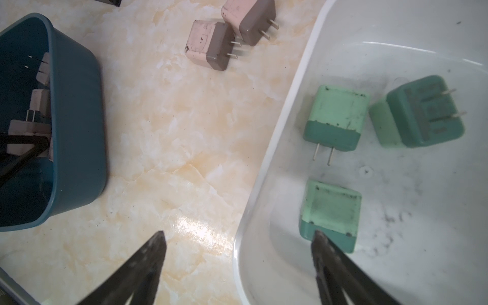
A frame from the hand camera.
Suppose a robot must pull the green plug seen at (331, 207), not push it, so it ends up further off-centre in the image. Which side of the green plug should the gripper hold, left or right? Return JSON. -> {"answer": "right"}
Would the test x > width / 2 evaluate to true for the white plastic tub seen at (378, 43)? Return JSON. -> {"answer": "yes"}
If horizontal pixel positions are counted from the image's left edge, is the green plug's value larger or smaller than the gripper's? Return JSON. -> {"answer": "larger"}
